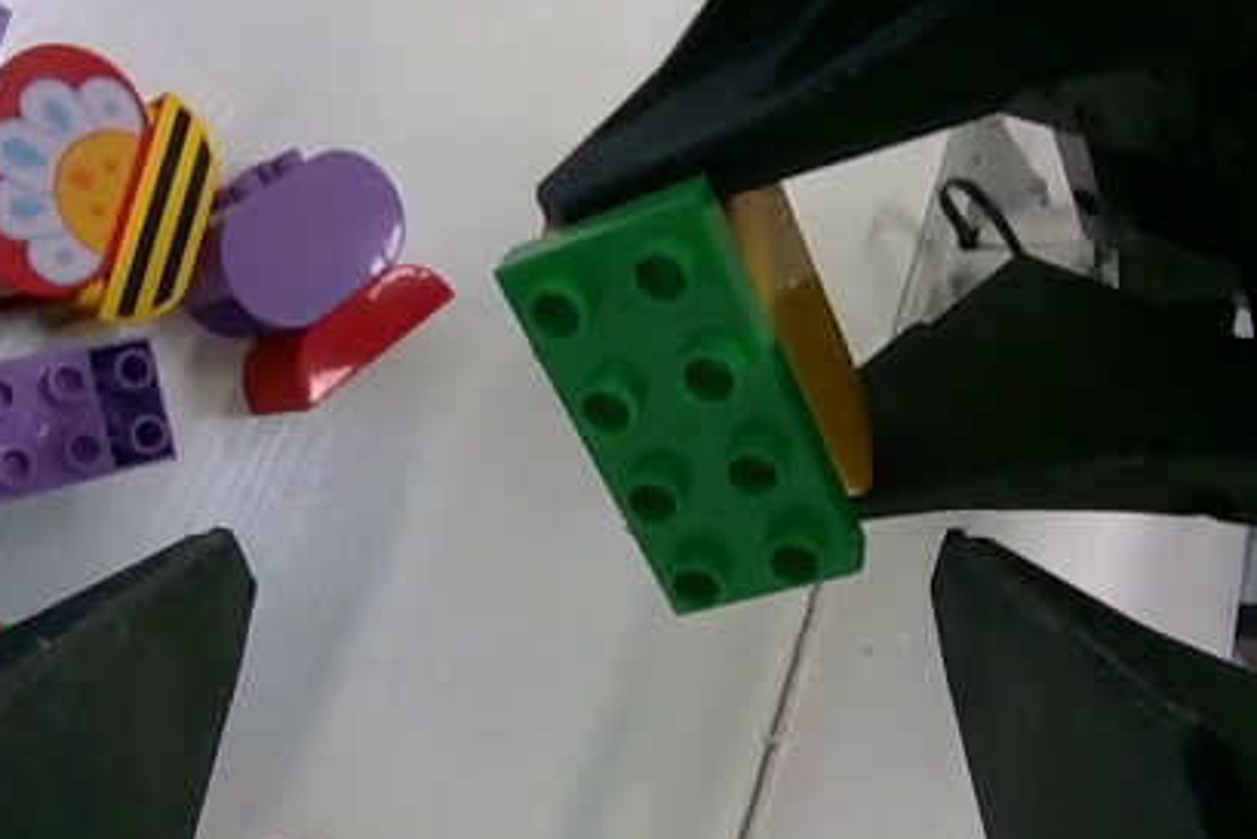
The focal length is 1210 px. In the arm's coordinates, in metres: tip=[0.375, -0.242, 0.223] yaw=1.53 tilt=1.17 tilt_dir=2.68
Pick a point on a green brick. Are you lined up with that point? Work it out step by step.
Green brick: at (643, 318)
Going straight down, the gripper lands at: (19, 571)
Offset right in the image: about 0.015 m
Offset up in the image: about 0.034 m
Image right, in the arm's axes = (cos(yaw), sin(yaw)) = (cos(1.53), sin(1.53)) = (0.041, 0.999)
Image up, in the arm's axes = (-sin(yaw), cos(yaw)) = (-0.999, 0.041)
Move = offset right * image right + offset up * image up = 0.015 * (0.041, 0.999) + 0.034 * (-0.999, 0.041) = (-0.033, 0.016) m
New position = tip + move = (0.375, -0.242) + (-0.033, 0.016) = (0.342, -0.226) m
Distance to move = sqrt((-0.033)^2 + 0.016^2) = 0.037 m
Lined up (within 0.02 m)? 0.037 >= 0.02, so no
